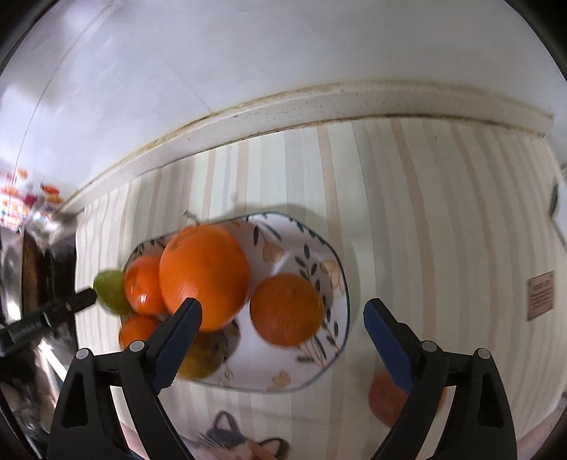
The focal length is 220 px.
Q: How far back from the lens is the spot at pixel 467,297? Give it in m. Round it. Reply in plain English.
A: Approximately 0.14 meters.
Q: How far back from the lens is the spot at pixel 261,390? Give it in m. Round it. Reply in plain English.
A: Approximately 0.15 meters.
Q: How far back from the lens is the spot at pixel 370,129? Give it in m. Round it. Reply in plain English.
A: Approximately 0.20 meters.
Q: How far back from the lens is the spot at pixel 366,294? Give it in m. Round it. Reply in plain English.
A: Approximately 0.18 meters.
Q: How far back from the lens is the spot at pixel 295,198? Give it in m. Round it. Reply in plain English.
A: Approximately 0.21 meters.
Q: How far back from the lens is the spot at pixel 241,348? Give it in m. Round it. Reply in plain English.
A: Approximately 0.19 meters.
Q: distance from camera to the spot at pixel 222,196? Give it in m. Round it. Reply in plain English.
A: About 0.24 meters from the camera.
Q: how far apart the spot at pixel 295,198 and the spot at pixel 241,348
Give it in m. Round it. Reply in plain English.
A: Looks like 0.15 meters.
